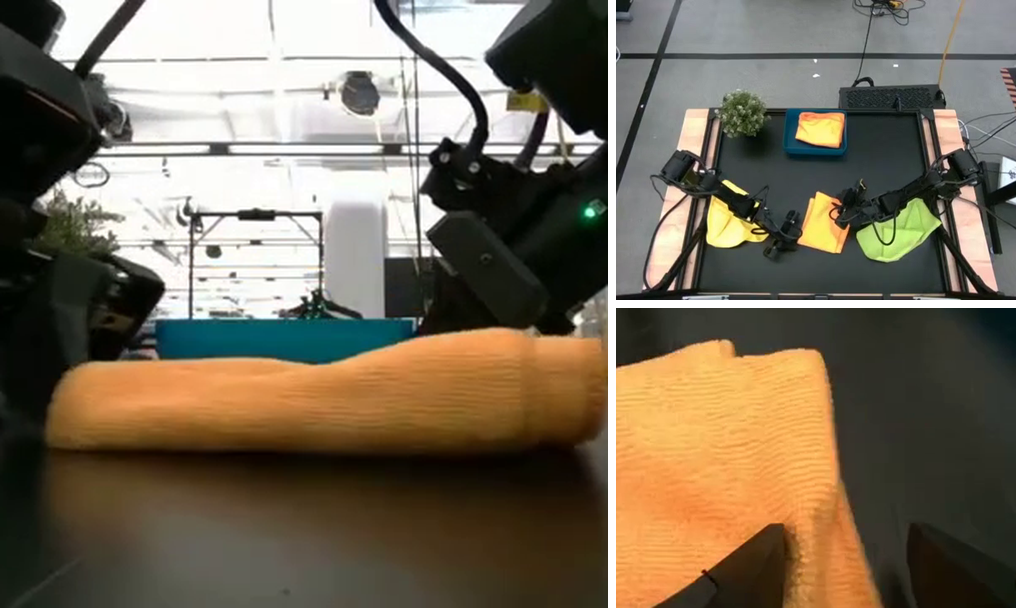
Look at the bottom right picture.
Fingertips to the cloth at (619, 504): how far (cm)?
7.4
